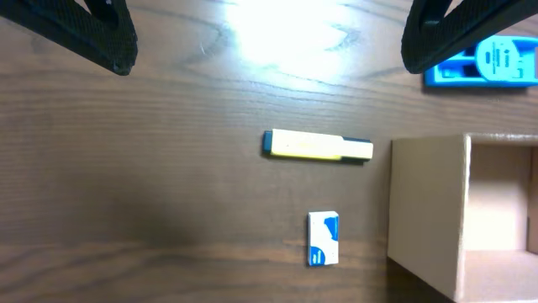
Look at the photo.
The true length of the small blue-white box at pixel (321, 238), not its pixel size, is 56 mm.
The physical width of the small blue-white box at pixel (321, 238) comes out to 33 mm.
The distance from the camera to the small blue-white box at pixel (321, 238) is 281 mm.
